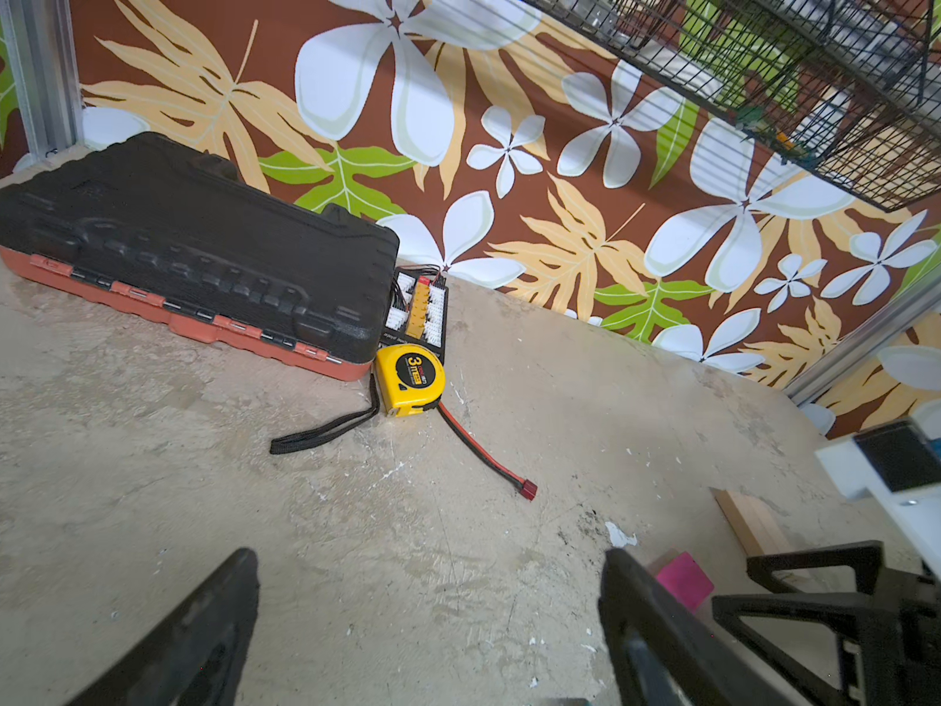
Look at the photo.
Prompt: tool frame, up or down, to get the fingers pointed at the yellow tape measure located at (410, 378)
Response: down

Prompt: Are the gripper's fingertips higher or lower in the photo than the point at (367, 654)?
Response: higher

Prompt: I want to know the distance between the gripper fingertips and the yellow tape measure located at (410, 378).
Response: 23.6 cm

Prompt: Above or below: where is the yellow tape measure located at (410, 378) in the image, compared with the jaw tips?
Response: above

